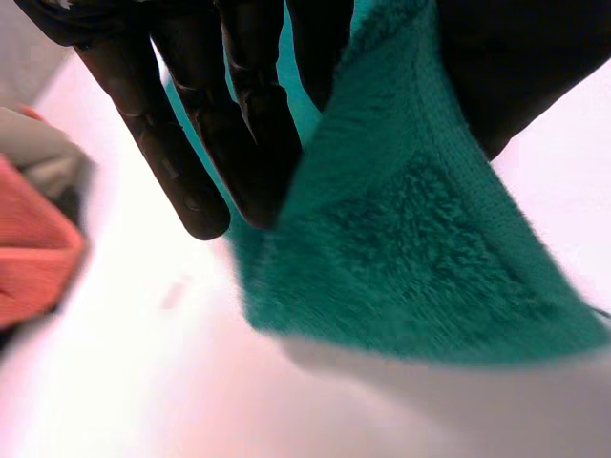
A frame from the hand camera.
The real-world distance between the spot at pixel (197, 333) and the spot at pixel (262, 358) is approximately 0.050 metres.
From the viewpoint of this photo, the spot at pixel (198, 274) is 0.237 metres away.
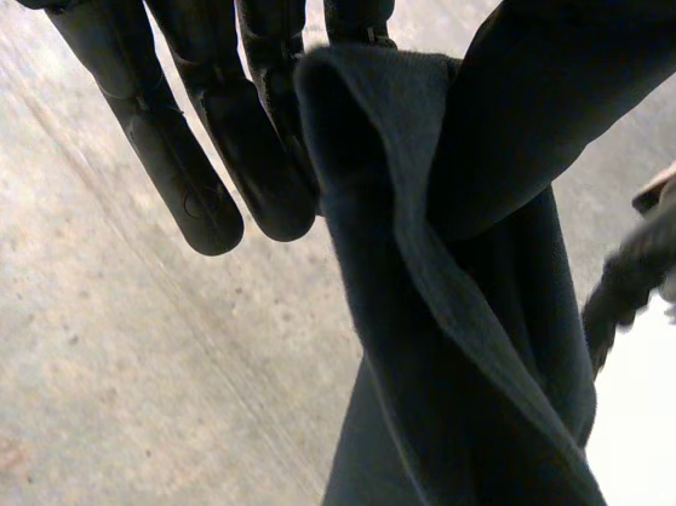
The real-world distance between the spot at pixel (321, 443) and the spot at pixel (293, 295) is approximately 0.213 metres.
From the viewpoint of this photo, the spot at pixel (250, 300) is 0.699 metres away.
